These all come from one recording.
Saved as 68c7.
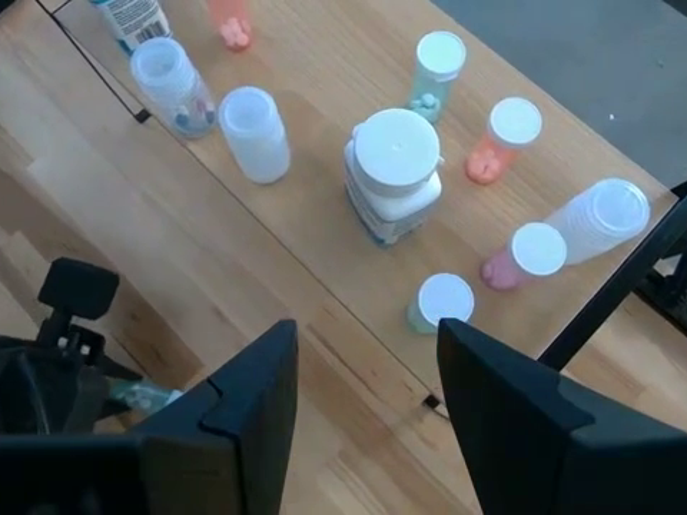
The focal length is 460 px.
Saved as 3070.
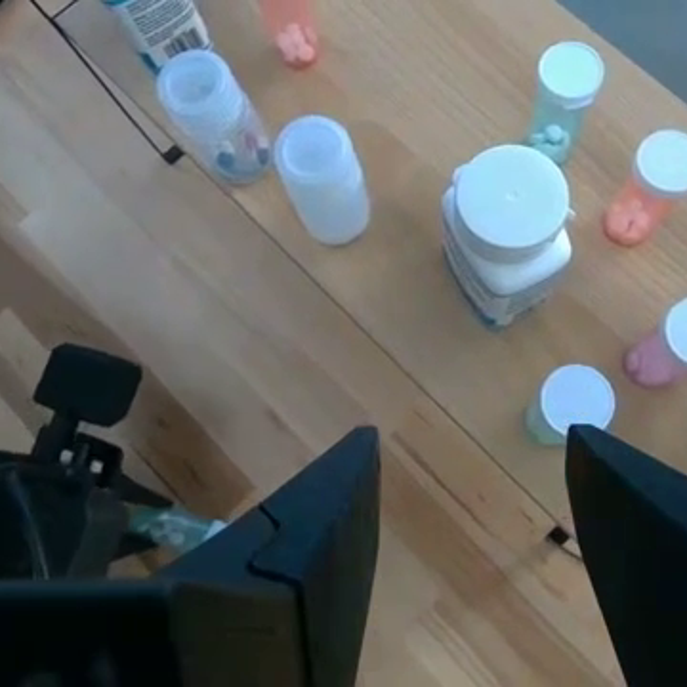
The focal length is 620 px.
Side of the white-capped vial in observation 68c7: left.
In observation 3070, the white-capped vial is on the left.
